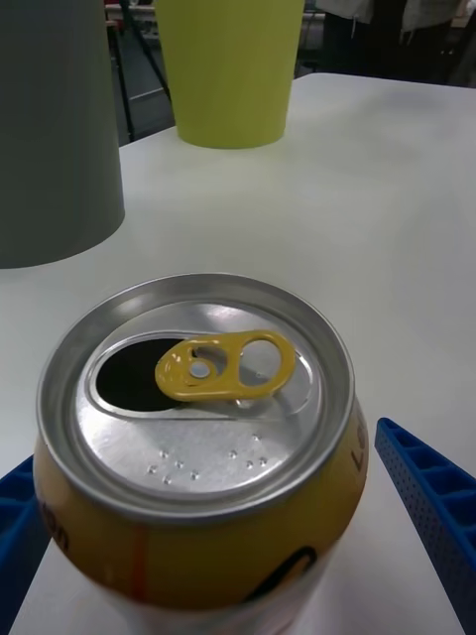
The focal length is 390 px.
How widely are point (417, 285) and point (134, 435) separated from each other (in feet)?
0.939

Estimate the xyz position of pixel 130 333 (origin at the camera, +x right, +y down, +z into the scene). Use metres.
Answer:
(-0.022, 0.003, 0.080)

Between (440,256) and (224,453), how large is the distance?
1.080 ft

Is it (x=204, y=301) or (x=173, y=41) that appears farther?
(x=173, y=41)

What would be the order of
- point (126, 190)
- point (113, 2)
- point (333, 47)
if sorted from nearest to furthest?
point (126, 190)
point (333, 47)
point (113, 2)

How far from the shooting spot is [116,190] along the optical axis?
0.342 m

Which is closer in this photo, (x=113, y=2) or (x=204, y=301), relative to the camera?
(x=204, y=301)

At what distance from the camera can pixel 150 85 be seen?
3156mm

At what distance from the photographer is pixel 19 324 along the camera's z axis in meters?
0.265

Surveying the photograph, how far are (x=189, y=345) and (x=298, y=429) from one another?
0.026 meters

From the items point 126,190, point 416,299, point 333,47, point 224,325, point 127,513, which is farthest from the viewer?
point 333,47

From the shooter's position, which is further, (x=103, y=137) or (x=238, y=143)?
(x=238, y=143)

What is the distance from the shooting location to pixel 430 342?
0.825 feet

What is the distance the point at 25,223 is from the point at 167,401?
0.927 ft

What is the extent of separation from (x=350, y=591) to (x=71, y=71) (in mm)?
328

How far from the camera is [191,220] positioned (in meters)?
0.374

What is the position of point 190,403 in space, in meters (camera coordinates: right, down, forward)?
(-0.008, 0.015, 0.068)

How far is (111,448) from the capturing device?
61mm

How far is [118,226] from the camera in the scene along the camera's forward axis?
362 mm

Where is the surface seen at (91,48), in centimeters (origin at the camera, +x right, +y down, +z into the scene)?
(-9.8, -18.4, 26.1)

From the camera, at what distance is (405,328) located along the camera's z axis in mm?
261

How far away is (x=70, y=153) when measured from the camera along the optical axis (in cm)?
28.2

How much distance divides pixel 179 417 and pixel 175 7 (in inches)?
20.22
